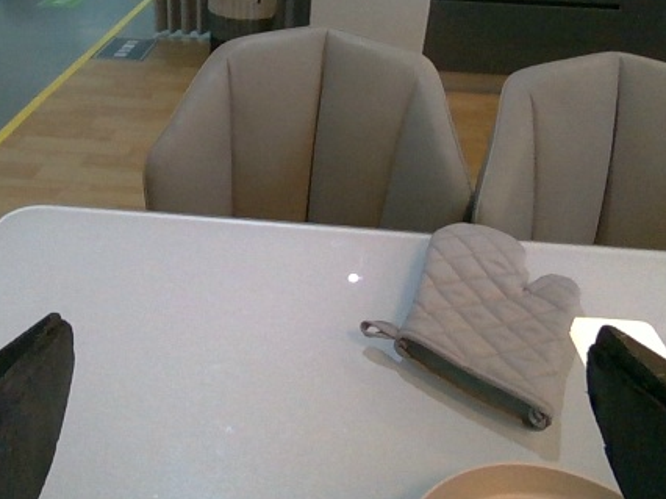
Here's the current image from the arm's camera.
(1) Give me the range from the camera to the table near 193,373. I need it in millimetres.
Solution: 560 millimetres
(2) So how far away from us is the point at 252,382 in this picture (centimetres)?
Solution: 55.7 centimetres
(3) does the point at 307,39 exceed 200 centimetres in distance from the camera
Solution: No
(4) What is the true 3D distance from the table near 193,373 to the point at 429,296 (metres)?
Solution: 0.240 metres
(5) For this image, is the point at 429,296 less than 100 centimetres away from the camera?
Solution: Yes
